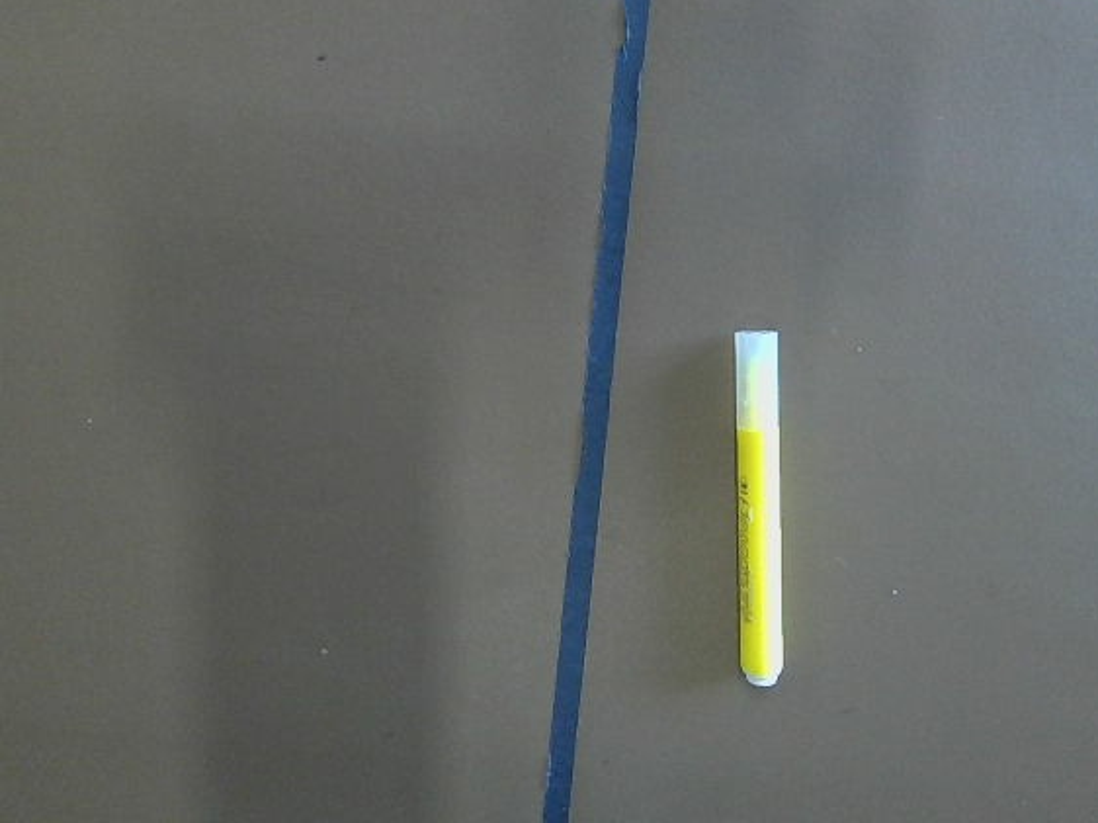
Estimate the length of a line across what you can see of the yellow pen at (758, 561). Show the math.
Real size ≈ 13.5 cm
Edges: (755, 331), (761, 686)
Size in the image = √((761 - 755)² + (686 - 331)²) = 355 px
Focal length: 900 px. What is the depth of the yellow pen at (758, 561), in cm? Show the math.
Distance = focal length × real size / size in the image = 900 × 13.5 / 355 = 34.2 cm
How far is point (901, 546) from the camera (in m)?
0.347
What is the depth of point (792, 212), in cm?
33.4
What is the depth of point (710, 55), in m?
0.328
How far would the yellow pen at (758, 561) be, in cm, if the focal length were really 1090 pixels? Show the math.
Distance = focal length × real size / size in the image = 1090 × 13.5 / 355 = 41.5 cm
